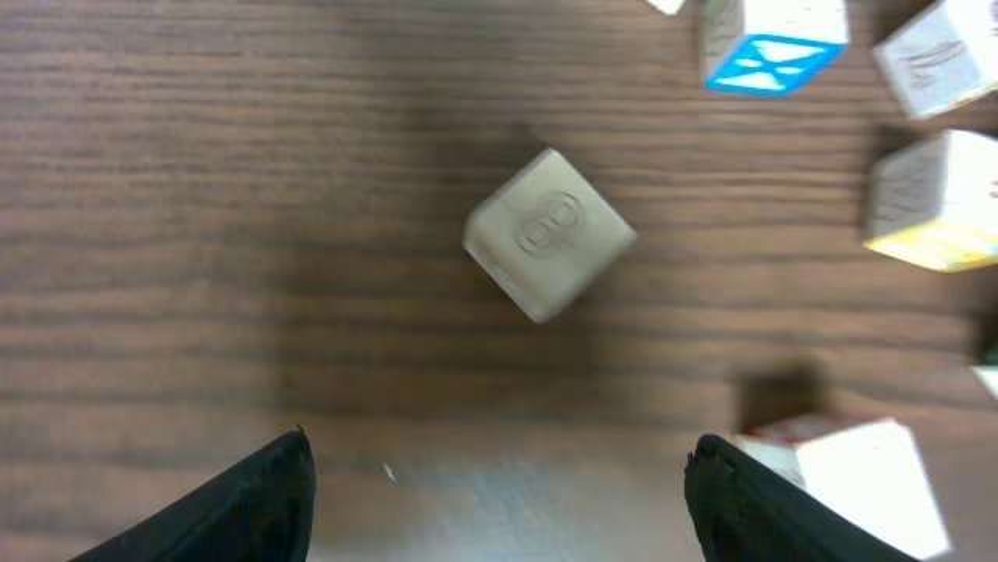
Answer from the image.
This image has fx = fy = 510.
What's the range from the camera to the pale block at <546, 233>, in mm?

about 123 millimetres

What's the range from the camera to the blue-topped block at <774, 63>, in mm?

about 158 millimetres

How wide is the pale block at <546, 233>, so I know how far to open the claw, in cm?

about 3.4 centimetres

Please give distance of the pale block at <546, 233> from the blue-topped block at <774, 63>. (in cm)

about 10.1 centimetres

